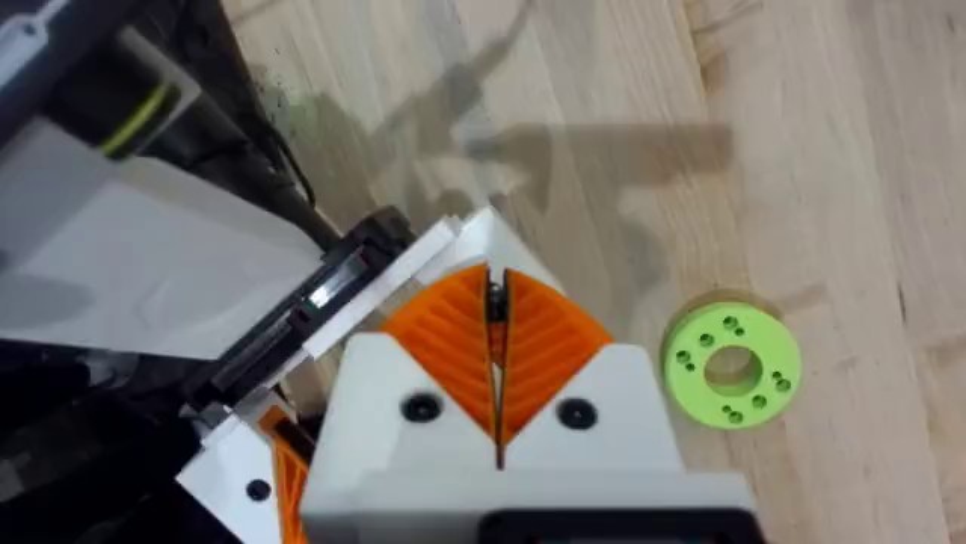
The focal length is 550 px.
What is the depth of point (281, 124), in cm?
38.5
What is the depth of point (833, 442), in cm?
39.8
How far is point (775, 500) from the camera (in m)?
0.413
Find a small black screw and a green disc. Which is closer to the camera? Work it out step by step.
Small black screw: pixel (575, 408), depth ~ 12.1 cm
Green disc: pixel (735, 402), depth ~ 37.9 cm
Compare the depths: 12.1 < 37.9
Closer to the camera: small black screw
